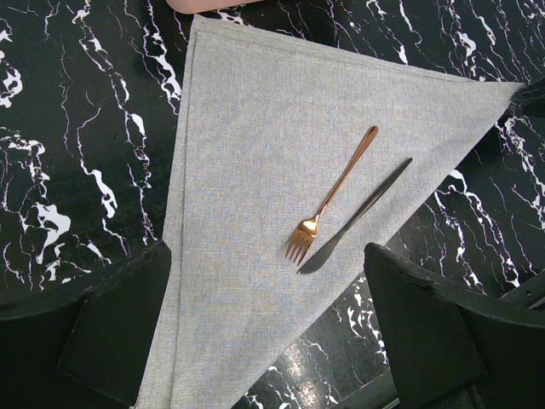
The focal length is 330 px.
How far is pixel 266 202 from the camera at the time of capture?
0.375 m

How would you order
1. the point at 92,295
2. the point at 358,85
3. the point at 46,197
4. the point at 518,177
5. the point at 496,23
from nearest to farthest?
the point at 92,295 < the point at 46,197 < the point at 358,85 < the point at 518,177 < the point at 496,23

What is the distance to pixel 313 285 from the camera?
14.52 inches

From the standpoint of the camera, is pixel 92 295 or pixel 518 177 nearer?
pixel 92 295

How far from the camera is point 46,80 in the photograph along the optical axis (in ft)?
1.122

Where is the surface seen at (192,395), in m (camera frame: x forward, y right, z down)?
(0.316, -0.079, 0.181)

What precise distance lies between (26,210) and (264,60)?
12.04 inches

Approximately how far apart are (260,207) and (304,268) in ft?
0.277

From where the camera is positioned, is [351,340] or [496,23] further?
[496,23]

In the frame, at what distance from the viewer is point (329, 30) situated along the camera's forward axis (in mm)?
444

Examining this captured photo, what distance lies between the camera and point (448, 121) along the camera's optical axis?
46.3 cm

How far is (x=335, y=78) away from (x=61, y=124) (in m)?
0.322

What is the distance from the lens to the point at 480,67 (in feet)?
1.648

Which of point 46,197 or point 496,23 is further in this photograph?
point 496,23

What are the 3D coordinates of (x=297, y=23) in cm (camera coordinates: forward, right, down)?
(43.3, 3.1, -24.2)

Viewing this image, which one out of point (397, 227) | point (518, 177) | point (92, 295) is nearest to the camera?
point (92, 295)

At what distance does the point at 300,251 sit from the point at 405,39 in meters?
0.349

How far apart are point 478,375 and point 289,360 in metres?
0.309

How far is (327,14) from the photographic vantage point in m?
0.448

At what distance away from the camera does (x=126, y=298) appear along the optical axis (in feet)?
0.368

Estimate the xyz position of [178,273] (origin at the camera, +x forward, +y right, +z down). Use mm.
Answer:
(338, -97, 68)

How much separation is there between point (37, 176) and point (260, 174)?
0.224 meters

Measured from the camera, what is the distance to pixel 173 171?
356 millimetres
